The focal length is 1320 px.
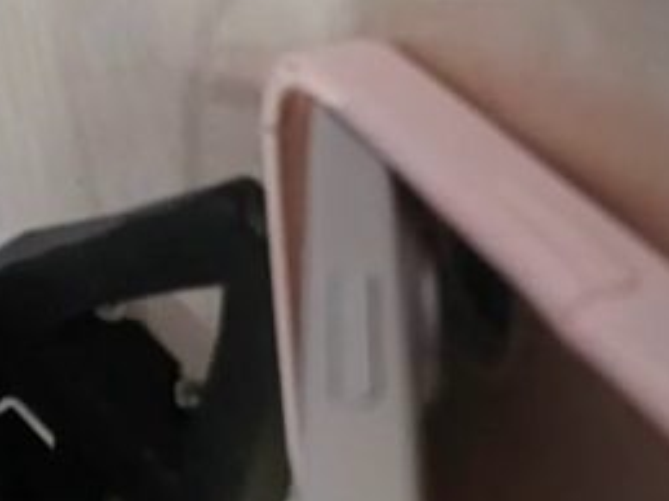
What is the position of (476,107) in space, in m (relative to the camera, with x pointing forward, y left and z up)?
(0.130, -0.014, 0.014)

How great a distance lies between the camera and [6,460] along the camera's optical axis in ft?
0.712

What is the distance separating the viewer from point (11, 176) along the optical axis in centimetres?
47.2

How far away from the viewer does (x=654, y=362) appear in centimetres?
8.4

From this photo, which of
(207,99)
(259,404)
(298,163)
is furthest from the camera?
(207,99)

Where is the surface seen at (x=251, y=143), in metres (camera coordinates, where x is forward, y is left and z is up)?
(0.200, 0.013, 0.016)

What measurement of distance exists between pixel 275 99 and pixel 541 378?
0.043 meters

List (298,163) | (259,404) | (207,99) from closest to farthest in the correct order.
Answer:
(298,163) < (259,404) < (207,99)

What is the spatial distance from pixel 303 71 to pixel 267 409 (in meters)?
0.063

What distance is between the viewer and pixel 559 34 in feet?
0.368

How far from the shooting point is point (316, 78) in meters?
0.134

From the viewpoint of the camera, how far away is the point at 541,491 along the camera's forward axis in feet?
0.436

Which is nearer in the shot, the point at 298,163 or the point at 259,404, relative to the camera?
the point at 298,163

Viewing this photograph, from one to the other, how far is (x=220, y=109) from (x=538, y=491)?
0.322ft

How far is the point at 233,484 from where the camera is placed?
19.7 cm

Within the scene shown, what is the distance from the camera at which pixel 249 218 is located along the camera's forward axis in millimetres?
167

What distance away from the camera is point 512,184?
0.109 metres

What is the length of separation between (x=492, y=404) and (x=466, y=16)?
0.135ft

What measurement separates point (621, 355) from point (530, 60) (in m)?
0.040

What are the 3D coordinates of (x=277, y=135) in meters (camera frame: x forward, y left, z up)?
(0.145, 0.006, 0.013)

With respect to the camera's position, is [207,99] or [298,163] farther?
[207,99]

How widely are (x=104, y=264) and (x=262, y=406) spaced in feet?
0.099
